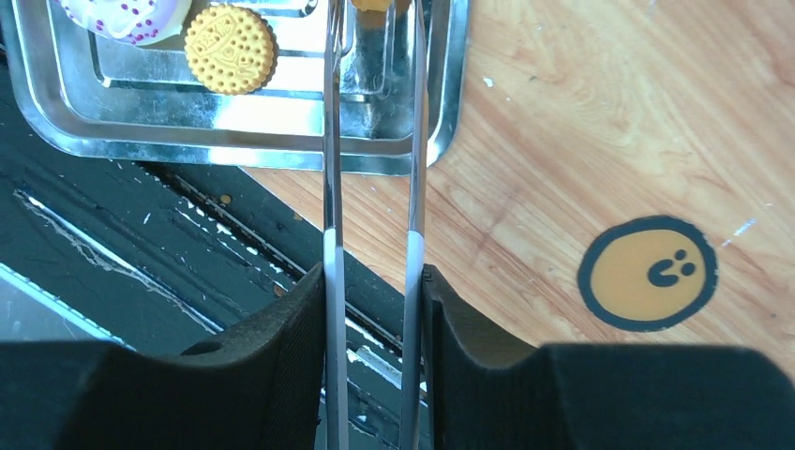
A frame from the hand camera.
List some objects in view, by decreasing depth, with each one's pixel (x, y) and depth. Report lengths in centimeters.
metal tray: [85, 94]; 24.2 cm
round yellow biscuit: [229, 49]; 22.6 cm

